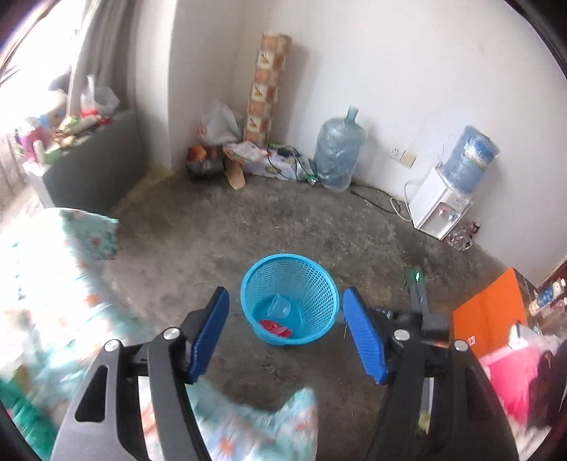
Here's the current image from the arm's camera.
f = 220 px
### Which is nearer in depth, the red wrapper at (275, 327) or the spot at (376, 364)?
The spot at (376, 364).

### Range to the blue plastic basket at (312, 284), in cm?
64.2 cm.

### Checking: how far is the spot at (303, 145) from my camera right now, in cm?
136.4 cm.

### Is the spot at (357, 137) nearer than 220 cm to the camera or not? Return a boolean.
True

